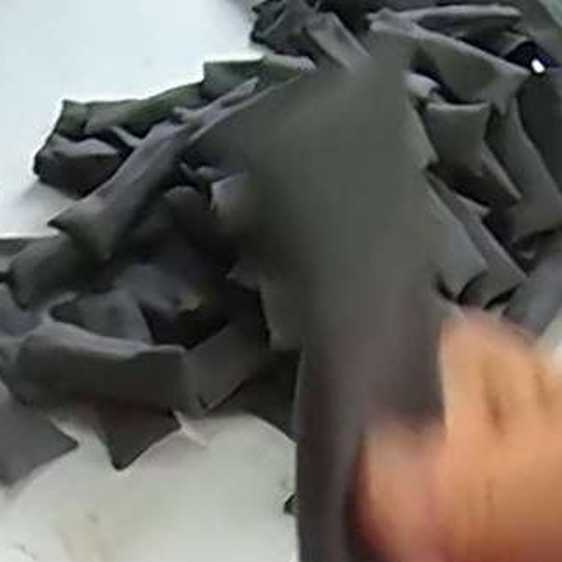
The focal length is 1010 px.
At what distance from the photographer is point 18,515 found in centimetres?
54.3

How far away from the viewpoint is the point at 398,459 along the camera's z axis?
19.2 centimetres

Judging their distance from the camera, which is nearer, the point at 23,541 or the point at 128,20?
the point at 23,541

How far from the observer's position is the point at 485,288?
1.875ft

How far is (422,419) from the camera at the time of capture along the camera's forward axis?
19.6 centimetres

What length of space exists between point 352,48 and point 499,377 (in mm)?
383

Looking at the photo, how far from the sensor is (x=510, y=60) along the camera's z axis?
653 mm

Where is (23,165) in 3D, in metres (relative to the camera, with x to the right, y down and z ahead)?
(-0.192, -0.087, 0.762)

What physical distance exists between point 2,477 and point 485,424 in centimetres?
38.8

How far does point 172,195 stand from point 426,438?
0.436 metres

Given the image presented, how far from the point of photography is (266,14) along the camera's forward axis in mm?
871

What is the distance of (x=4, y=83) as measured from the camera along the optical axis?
88.3 cm

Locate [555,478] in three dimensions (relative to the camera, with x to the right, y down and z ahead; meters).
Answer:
(0.055, 0.039, 0.202)

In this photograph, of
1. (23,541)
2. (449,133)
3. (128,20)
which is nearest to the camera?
(23,541)

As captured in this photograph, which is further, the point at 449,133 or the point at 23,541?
the point at 449,133

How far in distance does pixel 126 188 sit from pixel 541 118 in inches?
10.53

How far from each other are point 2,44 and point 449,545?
83.0 centimetres

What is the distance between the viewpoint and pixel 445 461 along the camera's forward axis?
0.198 m

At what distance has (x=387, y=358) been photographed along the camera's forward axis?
0.620 ft

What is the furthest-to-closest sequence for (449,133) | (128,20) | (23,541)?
(128,20) → (449,133) → (23,541)

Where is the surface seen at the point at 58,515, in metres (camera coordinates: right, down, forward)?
(-0.114, 0.120, 0.540)

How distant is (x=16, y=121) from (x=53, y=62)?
0.098m
